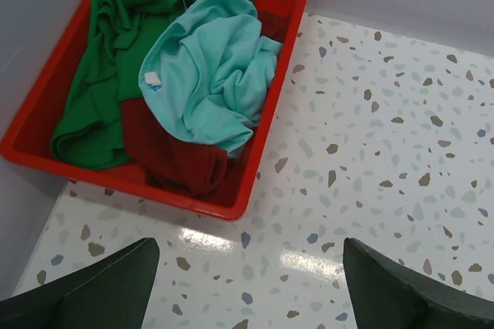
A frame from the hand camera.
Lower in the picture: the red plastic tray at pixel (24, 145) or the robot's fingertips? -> the robot's fingertips
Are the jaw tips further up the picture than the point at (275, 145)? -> no
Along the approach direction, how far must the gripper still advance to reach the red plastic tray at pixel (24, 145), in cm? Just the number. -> 21.3
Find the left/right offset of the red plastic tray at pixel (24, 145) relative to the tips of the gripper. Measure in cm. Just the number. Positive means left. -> 27.8
